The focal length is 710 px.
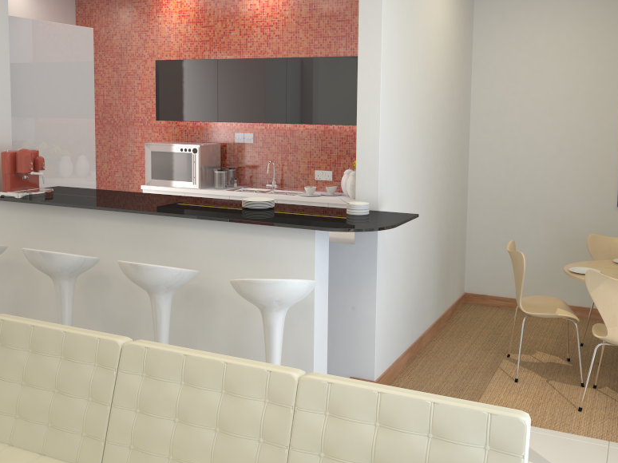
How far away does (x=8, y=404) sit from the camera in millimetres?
3060

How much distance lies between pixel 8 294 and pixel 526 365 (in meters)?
3.79

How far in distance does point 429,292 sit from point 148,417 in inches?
132

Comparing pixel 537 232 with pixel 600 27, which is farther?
pixel 537 232

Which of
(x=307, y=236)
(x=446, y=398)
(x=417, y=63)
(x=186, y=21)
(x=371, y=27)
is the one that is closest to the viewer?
(x=446, y=398)

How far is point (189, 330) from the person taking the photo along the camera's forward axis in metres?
4.48

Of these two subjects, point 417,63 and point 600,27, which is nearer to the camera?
point 417,63

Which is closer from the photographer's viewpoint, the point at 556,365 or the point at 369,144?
the point at 369,144

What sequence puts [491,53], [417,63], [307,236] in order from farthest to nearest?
1. [491,53]
2. [417,63]
3. [307,236]

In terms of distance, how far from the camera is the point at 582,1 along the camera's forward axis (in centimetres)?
600

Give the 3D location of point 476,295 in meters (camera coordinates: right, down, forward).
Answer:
(1.60, 0.61, 6.83)

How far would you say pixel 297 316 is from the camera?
4127 millimetres

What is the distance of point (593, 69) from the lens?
6056mm

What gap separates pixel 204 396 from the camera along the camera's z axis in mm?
2675

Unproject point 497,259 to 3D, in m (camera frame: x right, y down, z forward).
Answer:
(1.78, 0.26, 6.69)

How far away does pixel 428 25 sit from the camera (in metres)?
5.15

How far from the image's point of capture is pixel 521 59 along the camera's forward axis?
20.7 ft

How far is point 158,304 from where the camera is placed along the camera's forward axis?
4.04 meters

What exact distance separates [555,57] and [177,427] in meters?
4.94

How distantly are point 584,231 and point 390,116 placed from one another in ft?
8.95

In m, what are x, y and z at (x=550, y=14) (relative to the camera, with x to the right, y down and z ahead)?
(2.15, -1.93, 6.13)

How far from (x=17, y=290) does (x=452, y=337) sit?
3365 mm

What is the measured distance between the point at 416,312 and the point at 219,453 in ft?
9.96
